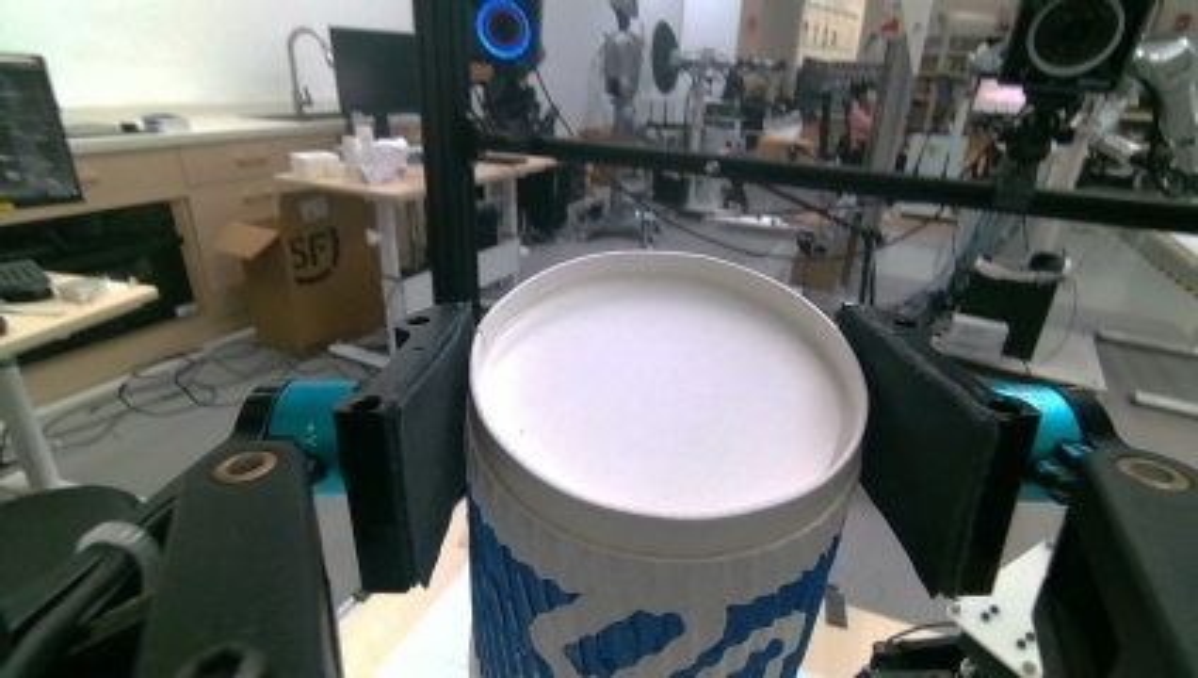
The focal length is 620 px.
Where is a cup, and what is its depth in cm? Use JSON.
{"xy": [665, 394], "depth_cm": 9.2}
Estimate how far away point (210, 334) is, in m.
2.547
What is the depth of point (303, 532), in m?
0.057
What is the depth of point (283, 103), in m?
3.138
